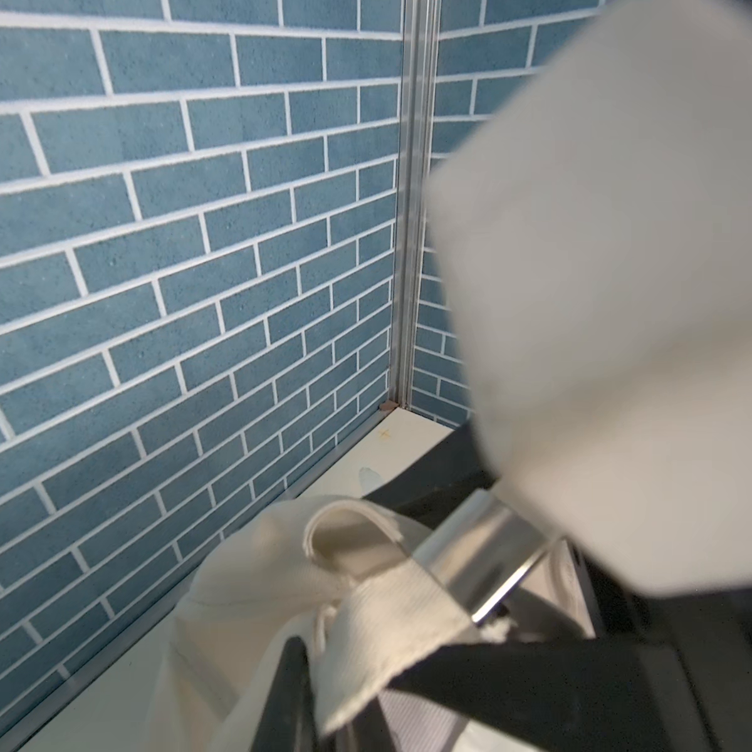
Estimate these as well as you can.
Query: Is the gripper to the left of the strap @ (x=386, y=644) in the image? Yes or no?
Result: yes
